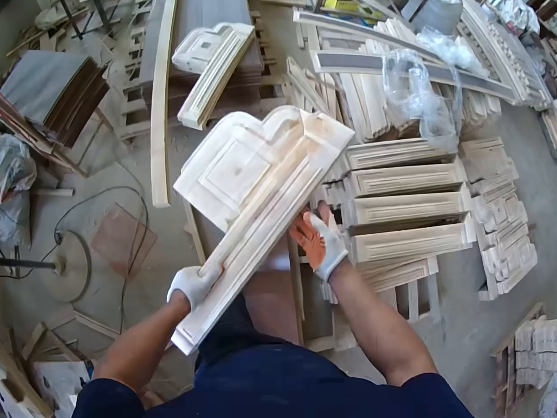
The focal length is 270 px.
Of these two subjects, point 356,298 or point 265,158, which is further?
point 265,158

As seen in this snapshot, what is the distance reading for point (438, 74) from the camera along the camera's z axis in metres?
1.094

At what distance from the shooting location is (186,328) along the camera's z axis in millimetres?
524

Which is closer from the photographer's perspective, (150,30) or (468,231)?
(468,231)

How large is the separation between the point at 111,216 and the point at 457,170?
5.920 ft

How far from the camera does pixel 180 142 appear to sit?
1433mm

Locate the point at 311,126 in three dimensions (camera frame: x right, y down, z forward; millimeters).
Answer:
(73, -184, 574)

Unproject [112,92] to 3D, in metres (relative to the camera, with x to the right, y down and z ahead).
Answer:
(-1.164, -0.810, 1.476)

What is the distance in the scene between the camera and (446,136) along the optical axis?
3.271 feet

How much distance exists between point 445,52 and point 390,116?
536mm

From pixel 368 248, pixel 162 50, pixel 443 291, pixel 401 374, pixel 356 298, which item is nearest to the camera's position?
pixel 401 374

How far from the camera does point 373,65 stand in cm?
98.3

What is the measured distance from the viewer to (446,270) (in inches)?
60.70

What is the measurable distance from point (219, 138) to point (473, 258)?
6.013ft

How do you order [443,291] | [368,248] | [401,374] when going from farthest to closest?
[443,291] > [368,248] > [401,374]

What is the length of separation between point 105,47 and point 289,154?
198.0cm

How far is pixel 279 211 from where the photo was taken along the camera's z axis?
1.782ft

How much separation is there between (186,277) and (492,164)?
2.060 metres

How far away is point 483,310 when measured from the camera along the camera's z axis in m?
1.350

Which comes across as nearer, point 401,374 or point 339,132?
point 401,374

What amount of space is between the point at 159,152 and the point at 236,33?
68.5 cm

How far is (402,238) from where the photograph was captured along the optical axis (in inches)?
34.84

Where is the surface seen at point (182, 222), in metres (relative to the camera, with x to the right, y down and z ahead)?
(-0.489, 0.068, 1.306)
